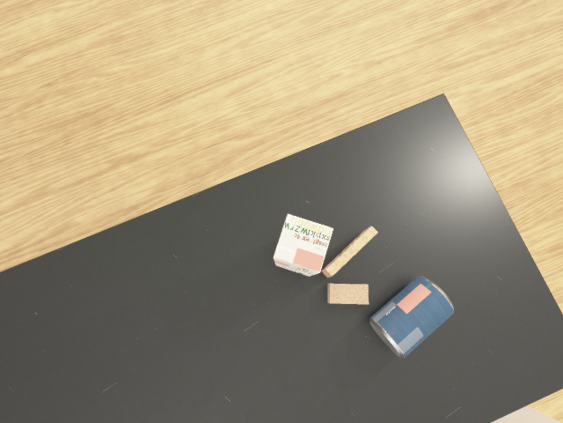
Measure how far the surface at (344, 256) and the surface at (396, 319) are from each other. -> roughly 12 cm
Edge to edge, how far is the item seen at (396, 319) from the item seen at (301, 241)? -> roughly 11 cm
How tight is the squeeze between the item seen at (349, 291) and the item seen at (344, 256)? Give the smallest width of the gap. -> roughly 1 cm
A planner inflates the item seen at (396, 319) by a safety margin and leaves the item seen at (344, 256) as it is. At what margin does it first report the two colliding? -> roughly 9 cm
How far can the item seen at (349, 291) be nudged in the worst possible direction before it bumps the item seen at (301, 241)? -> roughly 3 cm
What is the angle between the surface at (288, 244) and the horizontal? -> roughly 0 deg
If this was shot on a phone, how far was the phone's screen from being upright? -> roughly 79 deg
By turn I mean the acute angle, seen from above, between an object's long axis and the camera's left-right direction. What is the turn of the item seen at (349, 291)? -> roughly 1 deg
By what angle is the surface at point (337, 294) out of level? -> roughly 0 deg
